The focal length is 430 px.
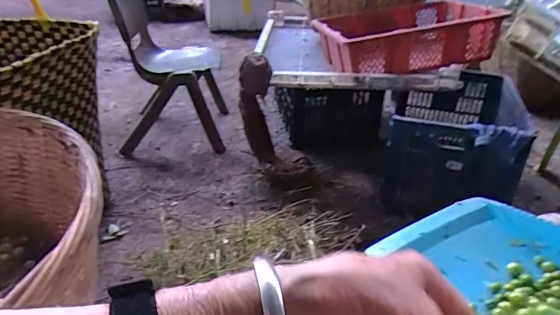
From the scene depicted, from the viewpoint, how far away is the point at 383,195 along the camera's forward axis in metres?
1.094

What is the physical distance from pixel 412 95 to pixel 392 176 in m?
0.299

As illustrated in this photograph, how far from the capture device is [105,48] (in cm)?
222.1

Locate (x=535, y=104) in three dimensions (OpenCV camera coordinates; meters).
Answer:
(0.916, -0.189, 1.547)

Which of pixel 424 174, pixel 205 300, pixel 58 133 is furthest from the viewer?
pixel 424 174

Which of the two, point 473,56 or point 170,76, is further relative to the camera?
point 170,76

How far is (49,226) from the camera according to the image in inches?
26.54

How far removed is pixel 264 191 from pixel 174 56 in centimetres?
56.5

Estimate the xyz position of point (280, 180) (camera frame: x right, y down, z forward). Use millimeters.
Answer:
(3, 62, 1184)

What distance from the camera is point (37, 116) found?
1.972ft

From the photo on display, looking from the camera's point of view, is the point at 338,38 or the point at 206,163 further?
the point at 206,163

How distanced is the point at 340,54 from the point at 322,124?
0.262 meters

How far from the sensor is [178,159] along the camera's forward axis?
1.406 metres

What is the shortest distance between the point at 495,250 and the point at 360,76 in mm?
670

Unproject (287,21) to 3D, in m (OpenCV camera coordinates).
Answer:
(0.026, -0.462, 1.472)

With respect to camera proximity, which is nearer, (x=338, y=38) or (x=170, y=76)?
(x=338, y=38)

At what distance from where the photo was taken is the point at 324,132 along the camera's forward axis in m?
1.376

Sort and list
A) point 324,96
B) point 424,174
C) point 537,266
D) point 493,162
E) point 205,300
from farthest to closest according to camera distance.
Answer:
point 324,96
point 424,174
point 493,162
point 537,266
point 205,300

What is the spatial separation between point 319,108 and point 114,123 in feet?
2.910

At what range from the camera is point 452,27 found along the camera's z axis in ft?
3.531

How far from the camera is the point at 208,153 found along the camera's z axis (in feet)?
4.620

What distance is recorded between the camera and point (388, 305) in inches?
8.52

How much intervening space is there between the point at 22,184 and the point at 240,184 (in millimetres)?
635
